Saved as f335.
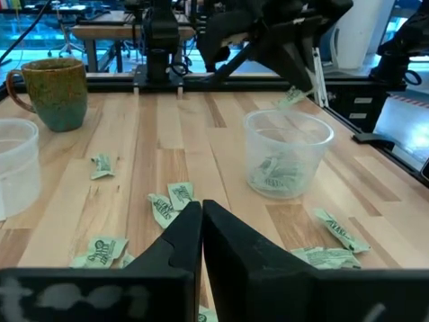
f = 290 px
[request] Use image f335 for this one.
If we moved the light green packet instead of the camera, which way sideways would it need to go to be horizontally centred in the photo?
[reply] Right
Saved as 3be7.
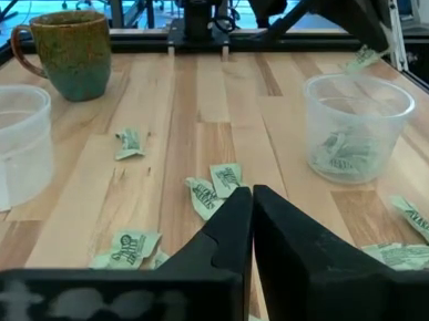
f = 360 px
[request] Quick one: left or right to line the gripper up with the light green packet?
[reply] Left
